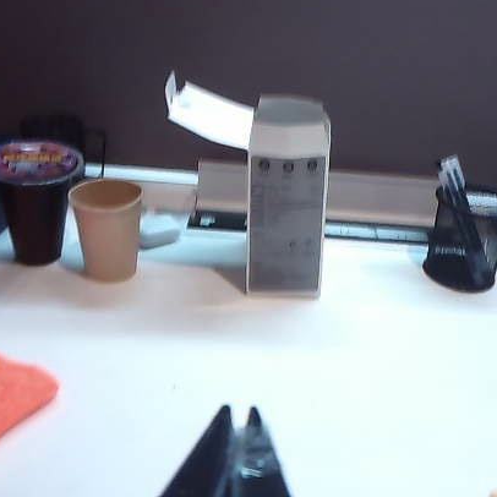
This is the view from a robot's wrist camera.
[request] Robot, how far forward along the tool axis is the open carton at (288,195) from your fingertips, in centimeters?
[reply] About 41.2 centimeters
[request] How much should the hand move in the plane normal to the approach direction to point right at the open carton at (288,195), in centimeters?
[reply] Right by 0.2 centimeters, down by 17.4 centimeters
